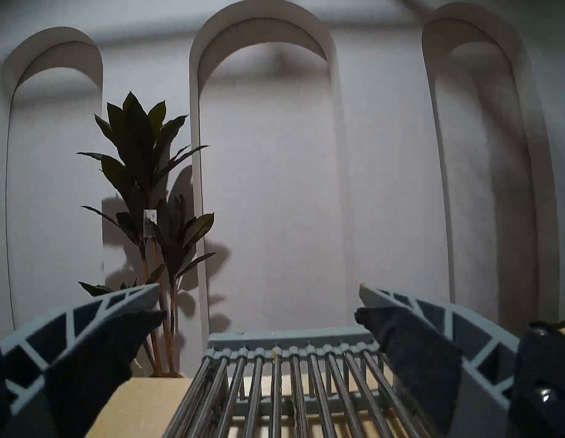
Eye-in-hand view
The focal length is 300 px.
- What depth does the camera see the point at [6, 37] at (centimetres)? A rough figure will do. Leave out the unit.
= 141
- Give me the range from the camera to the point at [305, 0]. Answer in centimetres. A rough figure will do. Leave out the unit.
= 153
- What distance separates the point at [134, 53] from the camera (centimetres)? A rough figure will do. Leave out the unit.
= 147
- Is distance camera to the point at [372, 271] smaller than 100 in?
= Yes.
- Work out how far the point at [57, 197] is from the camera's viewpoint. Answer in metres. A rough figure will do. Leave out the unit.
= 1.60
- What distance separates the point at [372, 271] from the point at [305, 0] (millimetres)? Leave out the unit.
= 1515
